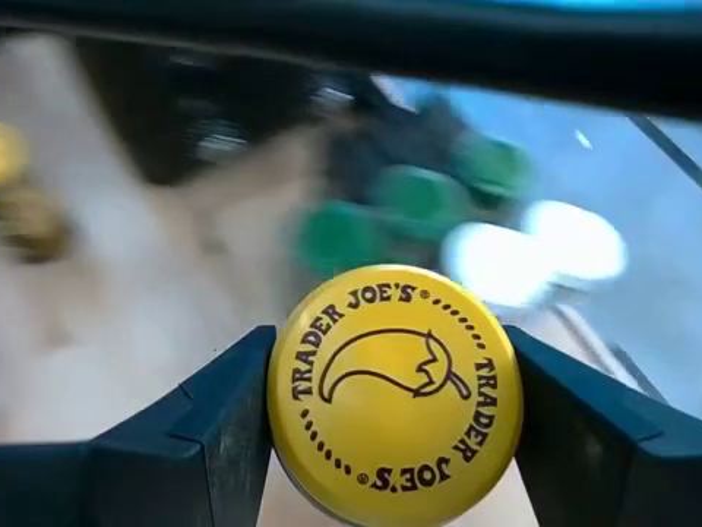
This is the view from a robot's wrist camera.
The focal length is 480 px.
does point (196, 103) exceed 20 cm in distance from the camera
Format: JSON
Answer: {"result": true}
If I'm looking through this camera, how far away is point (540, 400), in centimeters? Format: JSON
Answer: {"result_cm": 8.1}
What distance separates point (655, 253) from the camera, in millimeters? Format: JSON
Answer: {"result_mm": 1561}
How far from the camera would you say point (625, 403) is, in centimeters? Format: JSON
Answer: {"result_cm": 6.9}
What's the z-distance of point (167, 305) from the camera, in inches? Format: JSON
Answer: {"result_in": 14.2}
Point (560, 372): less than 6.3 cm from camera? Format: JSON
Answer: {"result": false}
